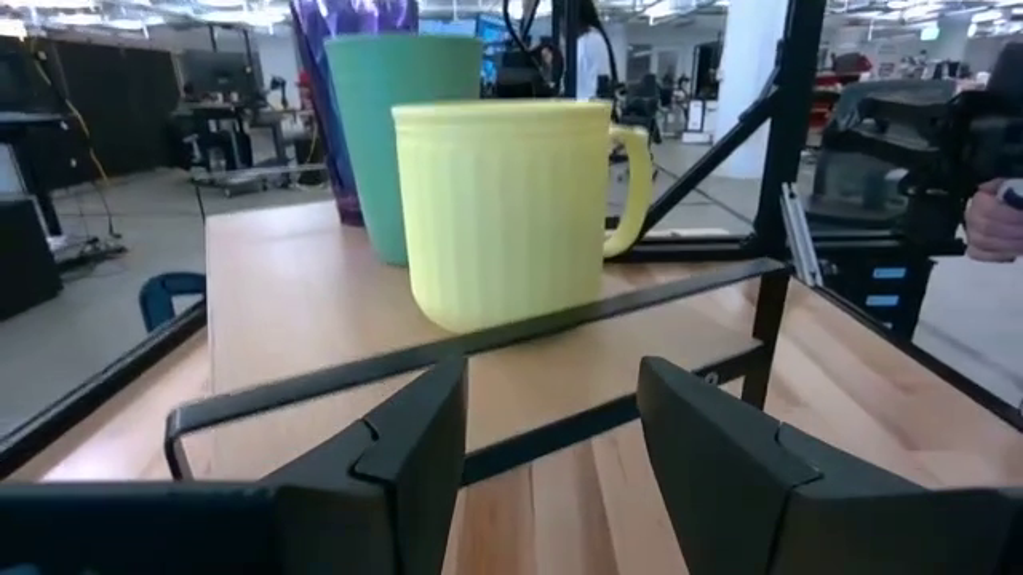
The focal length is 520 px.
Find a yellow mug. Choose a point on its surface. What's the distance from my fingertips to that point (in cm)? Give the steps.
Where the fingertips would meet: at (563, 382), depth ≈ 11.0 cm
Yellow mug: at (504, 208), depth ≈ 17.1 cm
Ahead = object depth - fingertip depth = 17.1 - 11.0 = 6.1 cm
Right of the fingertips ≈ -1.4 cm
Down from the fingertips ≈ -4.7 cm
Straight-line distance = √(ahead² + right² + down²) = √(6.1² + (-1.4)² + (-4.7)²) = 7.8 cm
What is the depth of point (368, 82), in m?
0.251
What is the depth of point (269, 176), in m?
5.292
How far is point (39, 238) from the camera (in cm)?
283.4
